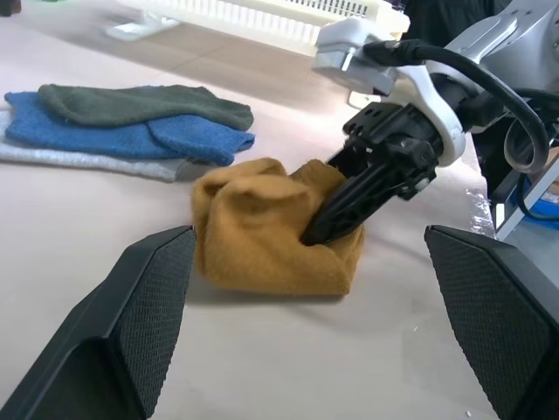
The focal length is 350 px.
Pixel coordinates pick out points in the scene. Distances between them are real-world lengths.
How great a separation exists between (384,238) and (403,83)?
116 millimetres

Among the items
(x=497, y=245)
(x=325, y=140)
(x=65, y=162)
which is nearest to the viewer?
(x=497, y=245)

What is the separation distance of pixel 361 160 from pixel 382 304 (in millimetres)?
95

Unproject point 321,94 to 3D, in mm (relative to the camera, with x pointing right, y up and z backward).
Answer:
(54, 162, -471)

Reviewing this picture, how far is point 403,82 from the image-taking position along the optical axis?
0.644 ft

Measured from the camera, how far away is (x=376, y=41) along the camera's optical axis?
0.18m

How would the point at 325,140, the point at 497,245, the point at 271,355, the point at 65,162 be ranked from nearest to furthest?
the point at 497,245 → the point at 271,355 → the point at 65,162 → the point at 325,140

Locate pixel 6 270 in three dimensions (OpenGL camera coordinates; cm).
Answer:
(-15.1, -3.2, -18.7)

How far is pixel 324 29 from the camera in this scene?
19.4 cm

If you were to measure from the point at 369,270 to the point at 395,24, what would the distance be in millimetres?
347

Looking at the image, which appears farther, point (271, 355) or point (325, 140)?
point (325, 140)

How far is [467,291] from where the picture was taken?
0.08 m

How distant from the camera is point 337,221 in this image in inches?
8.21

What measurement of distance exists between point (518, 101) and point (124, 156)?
263 mm

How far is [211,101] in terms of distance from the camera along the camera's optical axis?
1.190 ft

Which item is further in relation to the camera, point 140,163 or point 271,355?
point 140,163

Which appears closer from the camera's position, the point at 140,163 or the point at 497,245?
the point at 497,245

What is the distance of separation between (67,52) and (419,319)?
0.49 meters

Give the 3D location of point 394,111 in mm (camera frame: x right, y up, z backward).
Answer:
(69, 62, -212)

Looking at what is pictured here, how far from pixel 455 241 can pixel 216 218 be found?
12.6 centimetres

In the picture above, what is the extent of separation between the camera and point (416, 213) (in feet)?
0.98

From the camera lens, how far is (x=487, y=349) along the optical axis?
73mm

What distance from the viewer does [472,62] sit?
16.5 centimetres
